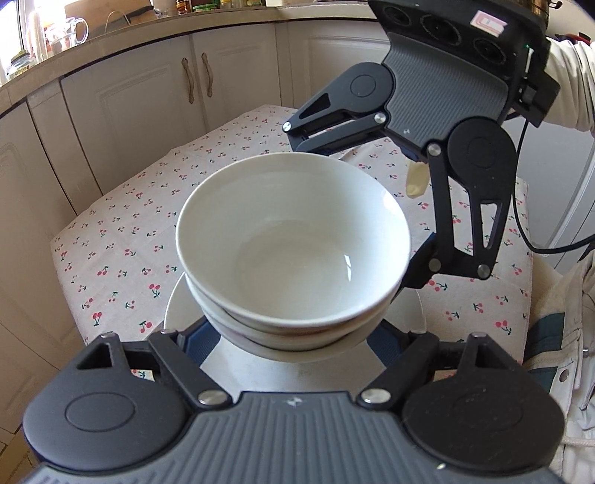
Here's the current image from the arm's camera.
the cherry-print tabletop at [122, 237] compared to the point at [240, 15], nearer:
The cherry-print tabletop at [122, 237]
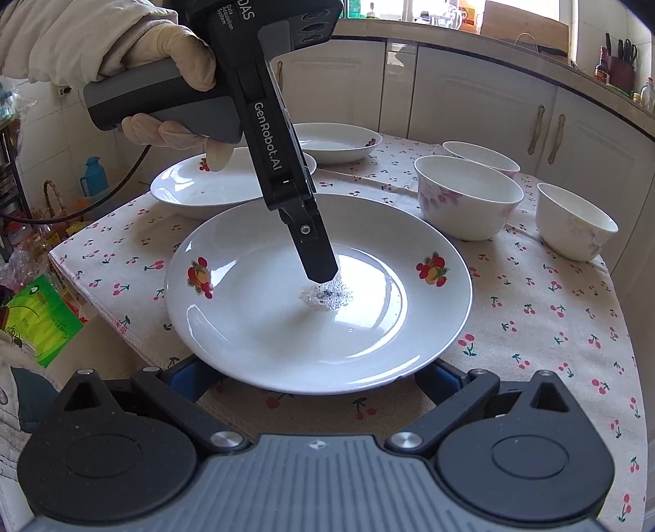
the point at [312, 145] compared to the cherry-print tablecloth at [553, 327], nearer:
The cherry-print tablecloth at [553, 327]
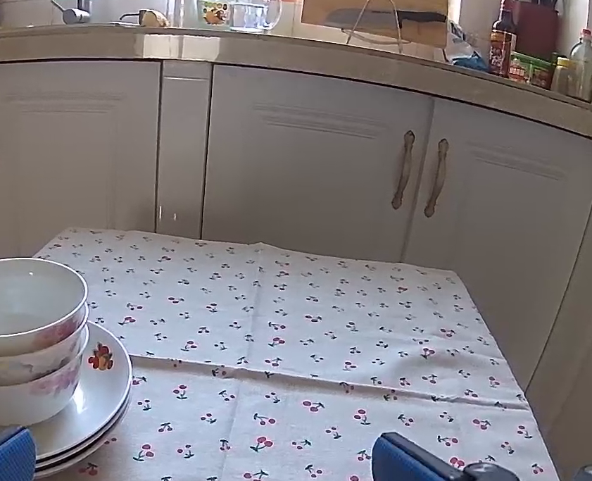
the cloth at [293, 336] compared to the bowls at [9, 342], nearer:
The bowls
